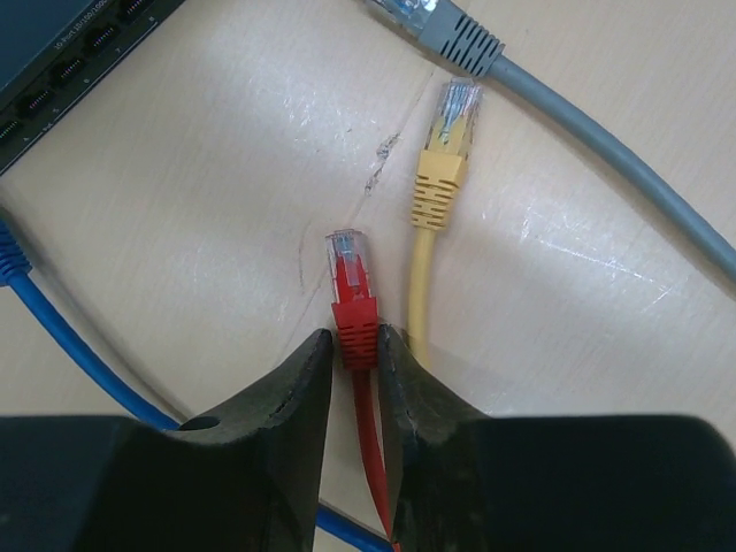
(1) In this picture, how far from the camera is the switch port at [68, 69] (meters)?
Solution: Roughly 0.135m.
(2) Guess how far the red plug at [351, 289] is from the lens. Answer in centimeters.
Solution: Roughly 14.2cm.
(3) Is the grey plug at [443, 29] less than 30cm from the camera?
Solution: Yes.
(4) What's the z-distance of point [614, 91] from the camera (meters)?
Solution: Roughly 0.137m.
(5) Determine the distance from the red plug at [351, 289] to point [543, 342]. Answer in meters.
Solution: Roughly 0.065m.
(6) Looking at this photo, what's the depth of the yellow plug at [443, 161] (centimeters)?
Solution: Roughly 13.4cm.
